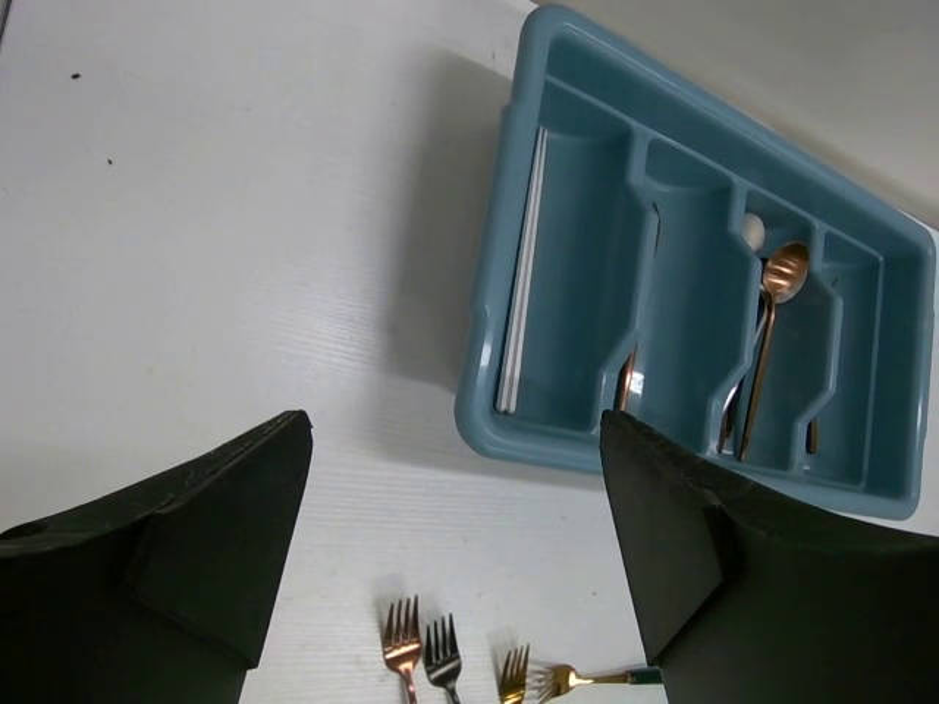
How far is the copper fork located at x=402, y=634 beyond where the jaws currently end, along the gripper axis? 2.1 cm
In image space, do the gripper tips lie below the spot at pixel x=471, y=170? yes
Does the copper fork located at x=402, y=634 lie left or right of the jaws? left
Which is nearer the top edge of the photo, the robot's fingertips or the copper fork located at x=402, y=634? the robot's fingertips
